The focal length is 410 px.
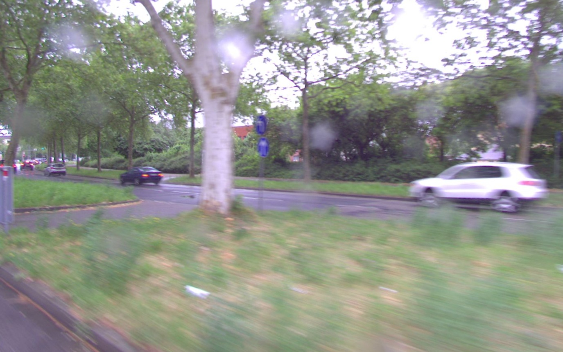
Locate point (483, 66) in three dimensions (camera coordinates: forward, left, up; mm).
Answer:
(19214, -9890, 5218)

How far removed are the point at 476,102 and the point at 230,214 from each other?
1705 cm

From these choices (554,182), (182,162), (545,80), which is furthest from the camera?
(182,162)

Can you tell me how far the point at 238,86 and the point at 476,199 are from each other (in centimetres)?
906

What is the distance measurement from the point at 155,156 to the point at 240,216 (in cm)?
5141

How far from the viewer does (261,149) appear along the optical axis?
12.0 m

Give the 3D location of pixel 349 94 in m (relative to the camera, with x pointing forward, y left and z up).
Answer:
(27.05, -4.62, 5.33)

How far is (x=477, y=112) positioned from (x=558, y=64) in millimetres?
4274

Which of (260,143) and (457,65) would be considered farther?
(457,65)

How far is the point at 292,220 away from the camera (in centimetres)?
985

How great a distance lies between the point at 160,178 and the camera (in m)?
29.8

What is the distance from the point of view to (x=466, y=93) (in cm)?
2033

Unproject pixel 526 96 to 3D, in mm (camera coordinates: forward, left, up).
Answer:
(18133, -11376, 3587)

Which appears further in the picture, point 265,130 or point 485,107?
point 485,107

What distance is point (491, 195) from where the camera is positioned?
43.1ft

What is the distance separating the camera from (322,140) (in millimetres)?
29848

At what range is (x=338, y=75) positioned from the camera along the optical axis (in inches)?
898

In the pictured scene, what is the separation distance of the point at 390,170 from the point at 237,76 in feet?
61.8

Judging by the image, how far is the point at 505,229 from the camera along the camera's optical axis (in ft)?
23.0

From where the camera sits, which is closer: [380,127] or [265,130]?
[265,130]

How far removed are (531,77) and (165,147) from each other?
56808 mm

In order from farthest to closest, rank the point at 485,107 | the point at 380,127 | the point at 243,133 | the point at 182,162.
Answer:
the point at 243,133 > the point at 182,162 > the point at 380,127 > the point at 485,107

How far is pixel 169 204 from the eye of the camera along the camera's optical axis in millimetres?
17744
